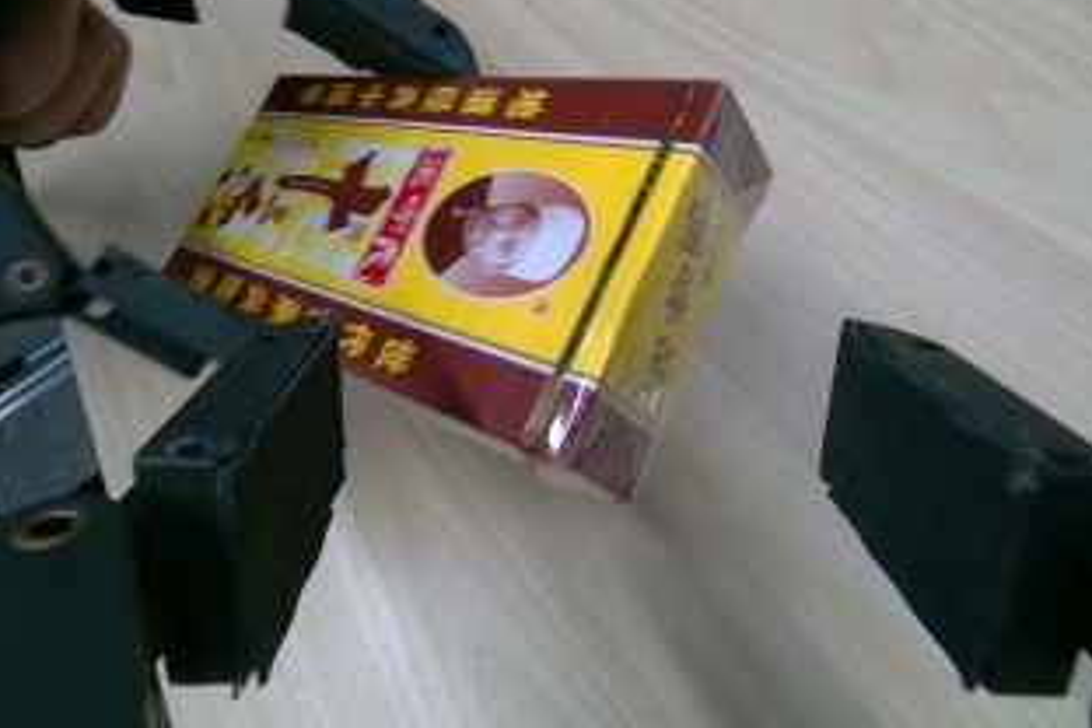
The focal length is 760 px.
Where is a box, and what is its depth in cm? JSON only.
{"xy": [509, 215], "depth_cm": 11.8}
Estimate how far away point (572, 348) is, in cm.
10.2
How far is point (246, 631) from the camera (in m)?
0.07
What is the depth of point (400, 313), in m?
0.12
